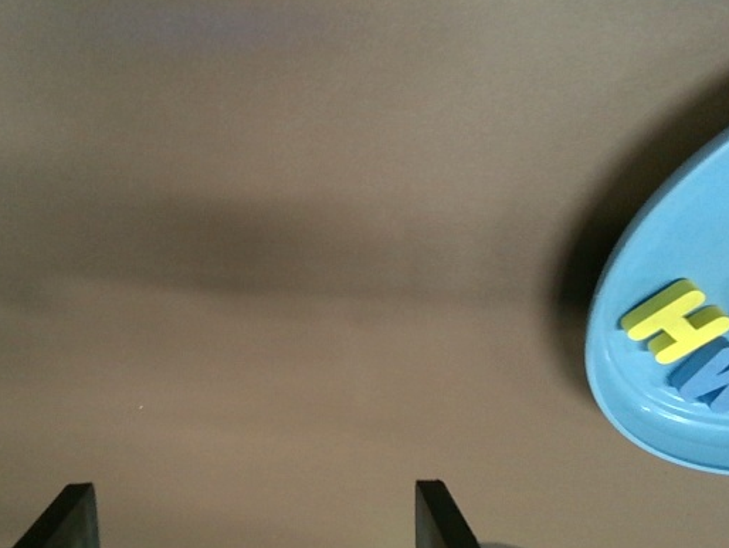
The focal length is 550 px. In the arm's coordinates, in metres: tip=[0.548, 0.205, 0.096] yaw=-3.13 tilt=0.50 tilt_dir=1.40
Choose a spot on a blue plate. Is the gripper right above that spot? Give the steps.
Blue plate: pixel (680, 408)
Spot straight below the gripper: (287, 300)
Gap right in the image ≈ 0.182 m
Gap up in the image ≈ -0.048 m
Image right, in the arm's axes = (cos(yaw), sin(yaw)) = (cos(-3.13), sin(-3.13)) = (-1.000, -0.012)
Image up, in the arm's axes = (-sin(yaw), cos(yaw)) = (0.012, -1.000)
Move = gap right * image right + gap up * image up = 0.182 * (-1.000, -0.012) + (-0.048) * (0.012, -1.000) = (-0.183, 0.046) m
New position = tip + move = (0.548, 0.205) + (-0.183, 0.046) = (0.365, 0.251) m
Distance to move = sqrt((-0.183)^2 + 0.046^2) = 0.189 m
Lined up (within 0.02 m)? 0.189 >= 0.02, so no
